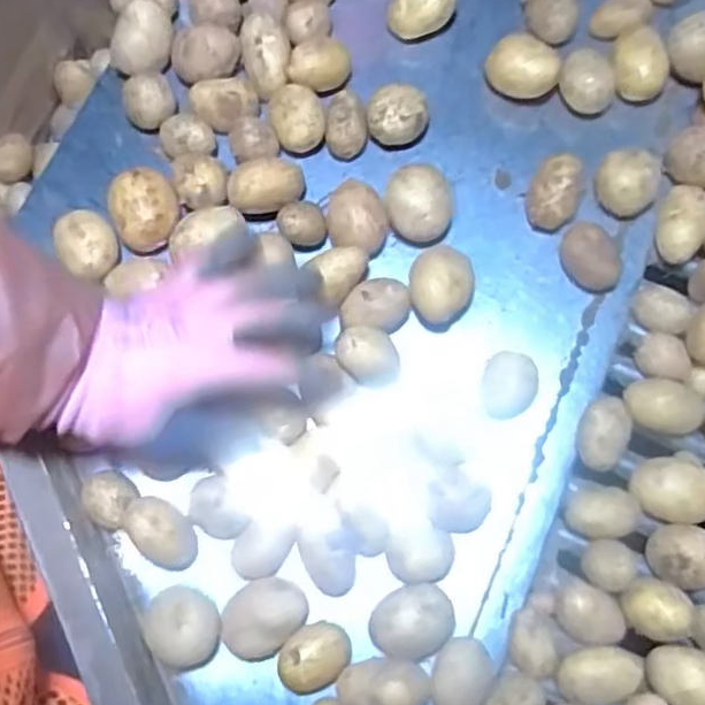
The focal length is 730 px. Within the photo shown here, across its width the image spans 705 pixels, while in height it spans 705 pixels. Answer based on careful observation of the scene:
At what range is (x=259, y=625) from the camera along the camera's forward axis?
435mm

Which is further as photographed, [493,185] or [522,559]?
[493,185]

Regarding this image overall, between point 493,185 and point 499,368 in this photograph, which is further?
point 493,185

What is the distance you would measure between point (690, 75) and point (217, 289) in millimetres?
383

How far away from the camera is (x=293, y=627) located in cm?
44.3

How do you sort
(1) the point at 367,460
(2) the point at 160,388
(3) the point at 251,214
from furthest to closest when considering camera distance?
1. (3) the point at 251,214
2. (1) the point at 367,460
3. (2) the point at 160,388

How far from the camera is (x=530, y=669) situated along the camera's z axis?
44.0cm

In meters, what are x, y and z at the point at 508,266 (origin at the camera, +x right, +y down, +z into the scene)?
(0.115, -0.063, 0.530)

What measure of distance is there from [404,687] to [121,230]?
34.6cm

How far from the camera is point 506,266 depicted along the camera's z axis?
1.737 ft

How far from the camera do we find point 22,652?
351 millimetres

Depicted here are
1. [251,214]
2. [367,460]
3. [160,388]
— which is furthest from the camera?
[251,214]

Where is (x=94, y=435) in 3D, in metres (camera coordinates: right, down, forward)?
(-0.142, 0.046, 0.407)

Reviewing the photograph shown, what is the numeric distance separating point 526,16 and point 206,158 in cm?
27.1

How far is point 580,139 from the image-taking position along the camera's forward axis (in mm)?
570

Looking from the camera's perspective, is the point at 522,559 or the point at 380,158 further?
the point at 380,158

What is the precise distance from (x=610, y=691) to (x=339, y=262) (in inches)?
12.42

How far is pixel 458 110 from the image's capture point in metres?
0.561

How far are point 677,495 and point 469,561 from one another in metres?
0.140

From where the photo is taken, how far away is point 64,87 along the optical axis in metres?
0.798

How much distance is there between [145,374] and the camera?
40.6 cm

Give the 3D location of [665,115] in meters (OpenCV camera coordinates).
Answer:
(0.243, -0.184, 0.559)

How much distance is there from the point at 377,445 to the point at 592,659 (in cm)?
18.4
